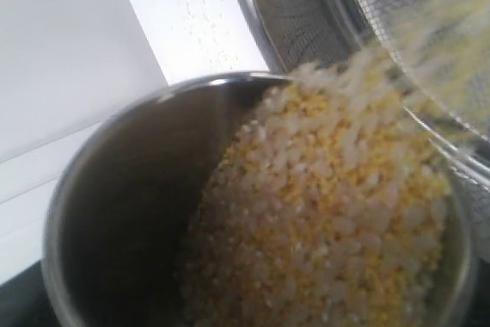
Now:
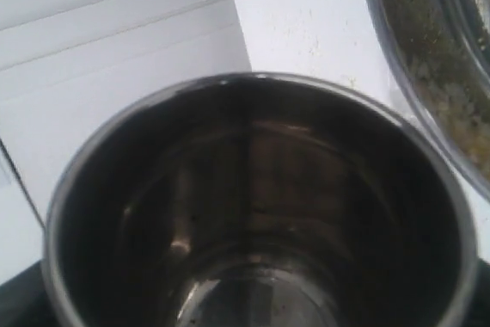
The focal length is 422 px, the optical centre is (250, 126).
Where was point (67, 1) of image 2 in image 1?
[27, 144]
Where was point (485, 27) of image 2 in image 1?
[405, 75]
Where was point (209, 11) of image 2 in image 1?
hidden
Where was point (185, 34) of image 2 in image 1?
hidden
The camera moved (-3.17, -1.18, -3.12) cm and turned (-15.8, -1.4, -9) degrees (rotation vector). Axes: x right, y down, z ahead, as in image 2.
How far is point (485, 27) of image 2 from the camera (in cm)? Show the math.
Match in image 1: (405, 75)
Lens distortion: small
Without the rotation = (405, 75) rotated by (15.8, 1.4, 9) degrees = (444, -22)
Shift in y = -22 − 27 = -49 px
Pixels from centre = -22 − 126 = -148 px
Depth = (focal length × move down − pixels from centre × move ahead) / shift = (422 × (-1.18) − (-148) × (-3.12)) / (-49) = (-497.96 − 461.76) / (-49) = -959.72 / (-49) = 19.6 cm
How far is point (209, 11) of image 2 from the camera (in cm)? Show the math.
Match in image 1: hidden, so can't triangulate
Depth ≈ 91.3 cm
